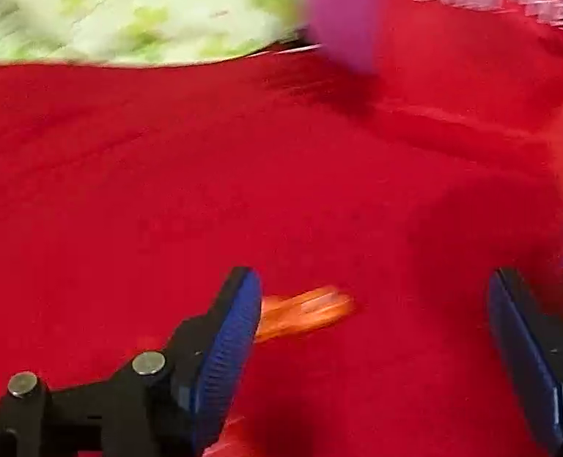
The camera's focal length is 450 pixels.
closer one (pixel 26,204, the orange wrapper at 306,306): orange wrapper at 306,306
closer one (pixel 442,137, pixel 17,347): pixel 17,347
closer one (pixel 310,320, pixel 477,133): pixel 310,320
closer one (pixel 350,139, pixel 144,397): pixel 144,397
Distance (pixel 26,204, the orange wrapper at 306,306) (centimetres): 37.8
Euclidean pixel 350,139–pixel 442,137 (centimetres): 10.4
